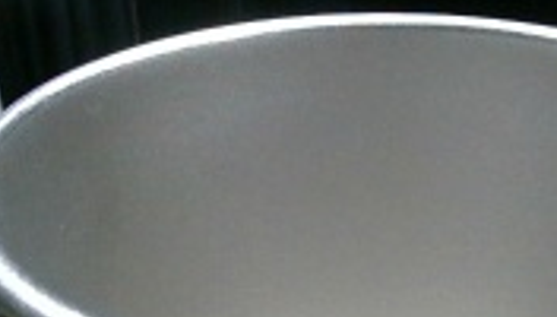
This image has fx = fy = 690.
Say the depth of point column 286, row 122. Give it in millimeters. 95
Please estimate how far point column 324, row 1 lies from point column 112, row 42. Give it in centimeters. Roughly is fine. 129
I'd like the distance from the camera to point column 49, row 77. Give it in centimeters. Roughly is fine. 248
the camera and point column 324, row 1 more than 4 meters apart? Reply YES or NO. NO.
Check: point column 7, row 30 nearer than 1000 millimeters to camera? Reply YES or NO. NO.
